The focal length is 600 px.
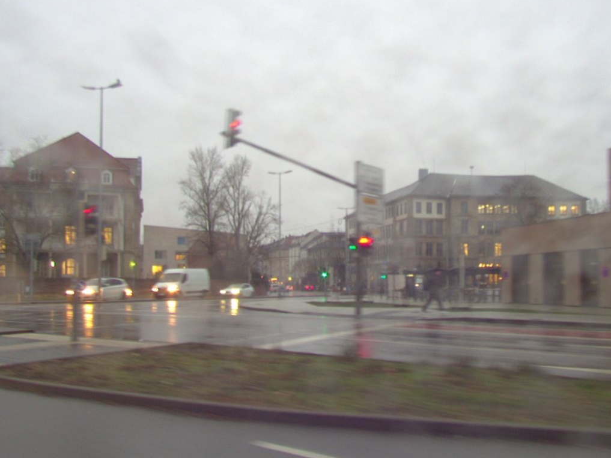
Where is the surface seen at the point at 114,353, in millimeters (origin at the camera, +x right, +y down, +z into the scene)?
(-3510, 2248, 11064)

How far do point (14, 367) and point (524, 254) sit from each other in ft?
100

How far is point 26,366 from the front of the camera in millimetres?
9586

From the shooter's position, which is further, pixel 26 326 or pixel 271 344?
pixel 26 326

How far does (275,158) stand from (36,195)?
62.7 metres

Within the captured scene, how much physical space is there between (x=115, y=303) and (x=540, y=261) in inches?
954

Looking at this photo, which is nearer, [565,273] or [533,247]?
[565,273]

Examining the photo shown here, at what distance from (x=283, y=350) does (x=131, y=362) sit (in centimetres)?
279

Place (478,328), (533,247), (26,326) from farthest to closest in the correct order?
(533,247), (26,326), (478,328)

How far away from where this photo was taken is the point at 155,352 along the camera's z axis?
11295mm

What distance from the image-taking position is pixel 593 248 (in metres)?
29.1

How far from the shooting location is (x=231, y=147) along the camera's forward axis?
18.0m

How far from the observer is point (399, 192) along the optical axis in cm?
2460

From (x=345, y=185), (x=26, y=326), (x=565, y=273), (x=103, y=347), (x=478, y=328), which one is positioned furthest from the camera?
(x=565, y=273)

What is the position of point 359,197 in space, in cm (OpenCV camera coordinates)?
(221, -122, 2433)

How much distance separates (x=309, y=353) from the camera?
10.9 m

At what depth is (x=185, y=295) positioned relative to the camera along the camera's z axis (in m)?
46.2

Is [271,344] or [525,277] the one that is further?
[525,277]

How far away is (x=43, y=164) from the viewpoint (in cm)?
7697

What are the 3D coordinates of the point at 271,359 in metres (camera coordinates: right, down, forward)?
(-0.55, 2.09, 9.75)

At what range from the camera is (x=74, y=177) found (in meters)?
75.6

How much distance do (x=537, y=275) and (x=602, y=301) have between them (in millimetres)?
5169

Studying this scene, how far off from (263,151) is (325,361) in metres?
11.1
